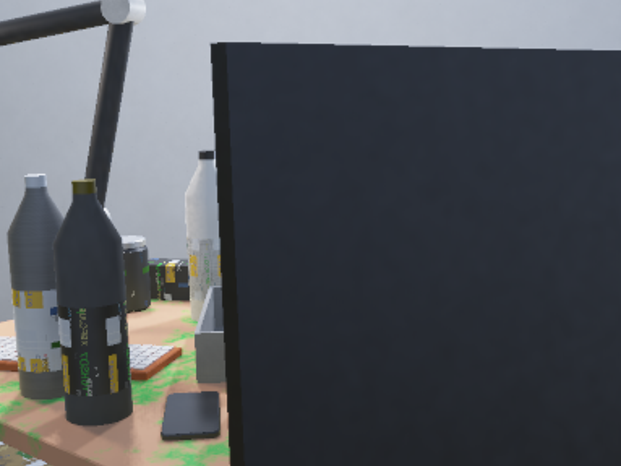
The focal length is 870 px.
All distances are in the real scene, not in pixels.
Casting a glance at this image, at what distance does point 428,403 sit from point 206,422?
276 millimetres

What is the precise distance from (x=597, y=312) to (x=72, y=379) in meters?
0.837

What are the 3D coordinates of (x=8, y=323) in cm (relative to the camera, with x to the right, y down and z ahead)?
(-56.8, 17.2, 162.6)

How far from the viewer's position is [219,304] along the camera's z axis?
1548 mm

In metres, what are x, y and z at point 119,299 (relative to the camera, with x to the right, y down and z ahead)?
(-0.246, 0.086, 1.112)

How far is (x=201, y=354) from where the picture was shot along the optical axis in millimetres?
1258

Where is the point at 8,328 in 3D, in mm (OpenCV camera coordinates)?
(-556, 177, 1591)

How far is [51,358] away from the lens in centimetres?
120.6

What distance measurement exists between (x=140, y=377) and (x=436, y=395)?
455 mm

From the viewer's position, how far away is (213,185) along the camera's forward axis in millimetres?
1568

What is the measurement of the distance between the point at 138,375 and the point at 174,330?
0.273 m

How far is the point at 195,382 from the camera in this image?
127.1 centimetres

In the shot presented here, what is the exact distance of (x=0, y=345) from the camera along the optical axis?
4.682 ft

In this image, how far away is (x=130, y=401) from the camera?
1147mm

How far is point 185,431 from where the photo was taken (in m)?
1.068

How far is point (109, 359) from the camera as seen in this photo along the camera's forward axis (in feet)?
3.633
